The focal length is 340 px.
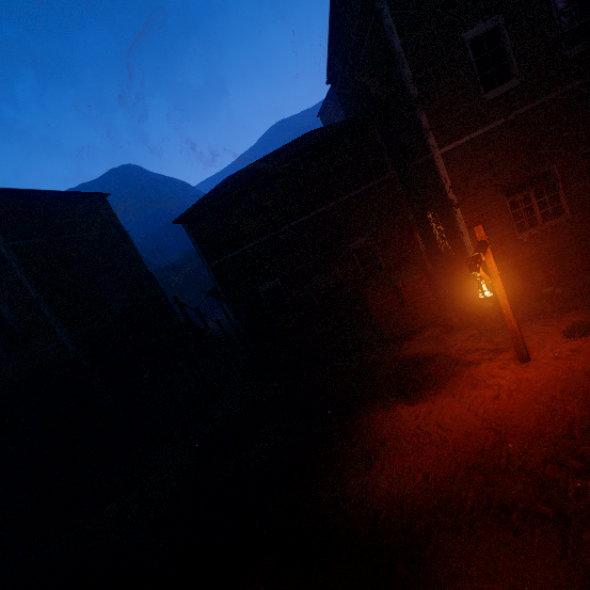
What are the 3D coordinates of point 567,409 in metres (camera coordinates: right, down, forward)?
(4.95, 2.09, 6.28)

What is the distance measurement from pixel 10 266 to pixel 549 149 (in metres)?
17.8

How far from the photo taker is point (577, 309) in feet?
29.0

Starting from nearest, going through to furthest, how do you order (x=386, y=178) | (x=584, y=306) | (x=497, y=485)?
(x=497, y=485) < (x=584, y=306) < (x=386, y=178)

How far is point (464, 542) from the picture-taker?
16.2 ft

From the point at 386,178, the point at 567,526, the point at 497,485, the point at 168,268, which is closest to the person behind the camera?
the point at 567,526

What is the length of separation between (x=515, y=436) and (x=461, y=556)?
2.45 m

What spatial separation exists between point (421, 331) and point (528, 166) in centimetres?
551

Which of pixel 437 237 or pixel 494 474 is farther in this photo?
pixel 437 237

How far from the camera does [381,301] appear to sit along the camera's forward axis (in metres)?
11.6

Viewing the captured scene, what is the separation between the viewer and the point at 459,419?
7178mm

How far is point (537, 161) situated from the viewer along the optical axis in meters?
9.50

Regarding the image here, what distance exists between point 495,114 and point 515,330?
578 cm

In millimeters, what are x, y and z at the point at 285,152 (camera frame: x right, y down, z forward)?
(-380, -5512, 13383)

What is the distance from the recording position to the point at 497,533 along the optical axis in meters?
4.85

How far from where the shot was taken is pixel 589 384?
6558mm

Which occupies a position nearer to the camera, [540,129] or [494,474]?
[494,474]

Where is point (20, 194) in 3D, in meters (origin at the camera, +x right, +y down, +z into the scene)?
(-11.29, -4.11, 13.92)

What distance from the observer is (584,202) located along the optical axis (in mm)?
9675

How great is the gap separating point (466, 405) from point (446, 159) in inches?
258

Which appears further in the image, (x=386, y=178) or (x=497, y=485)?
(x=386, y=178)

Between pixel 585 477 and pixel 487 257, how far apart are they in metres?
4.19

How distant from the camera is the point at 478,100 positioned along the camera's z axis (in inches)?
364
